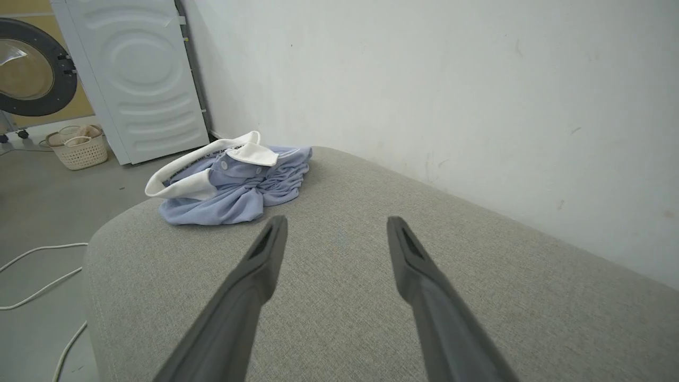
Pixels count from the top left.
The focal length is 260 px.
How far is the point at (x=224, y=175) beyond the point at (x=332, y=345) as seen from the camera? 147 millimeters, approximately.
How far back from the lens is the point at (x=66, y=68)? The point at (x=66, y=68) sits about 1518 millimeters away.
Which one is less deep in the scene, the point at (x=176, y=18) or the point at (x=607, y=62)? The closer one is the point at (x=607, y=62).
